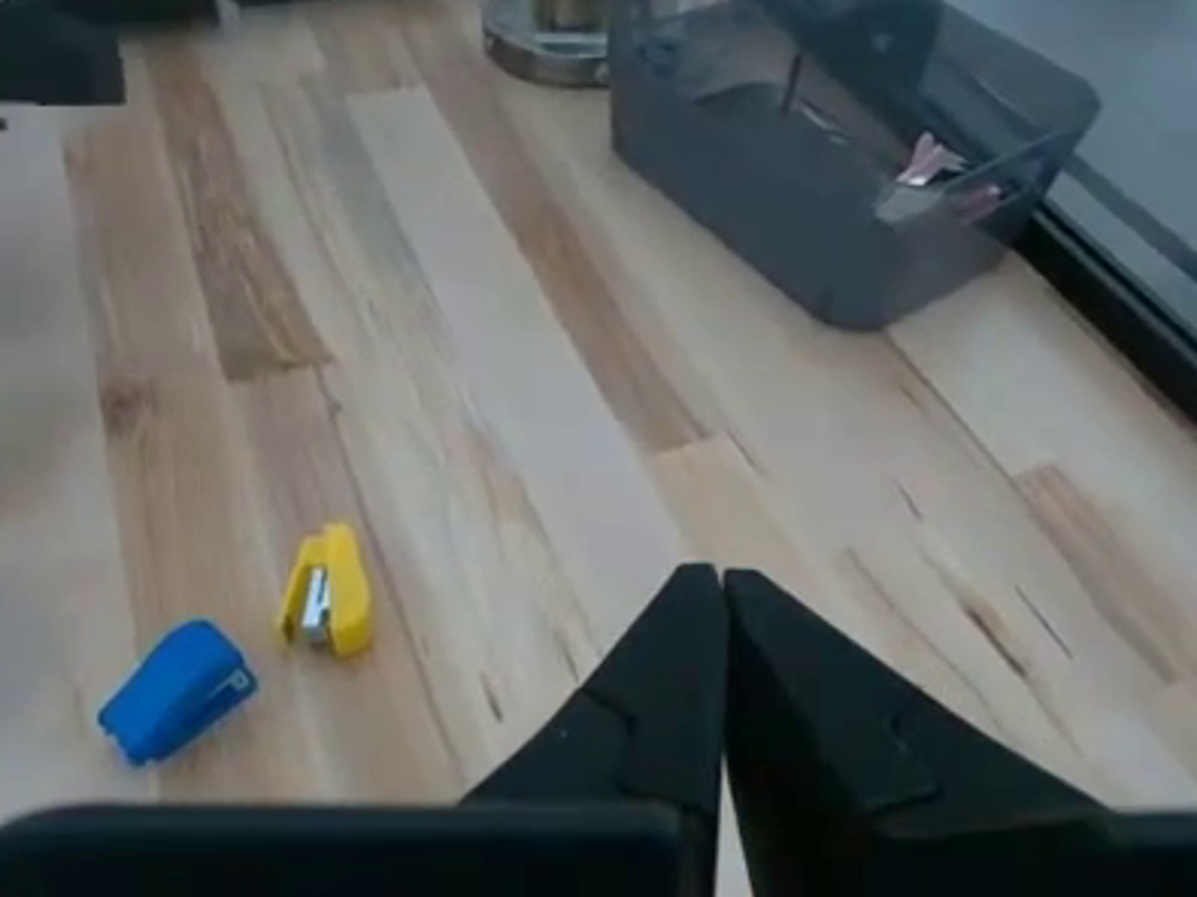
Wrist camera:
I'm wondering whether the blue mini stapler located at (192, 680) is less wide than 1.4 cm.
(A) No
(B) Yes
A

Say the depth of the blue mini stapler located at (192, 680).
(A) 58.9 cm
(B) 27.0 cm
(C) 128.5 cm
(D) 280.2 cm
B

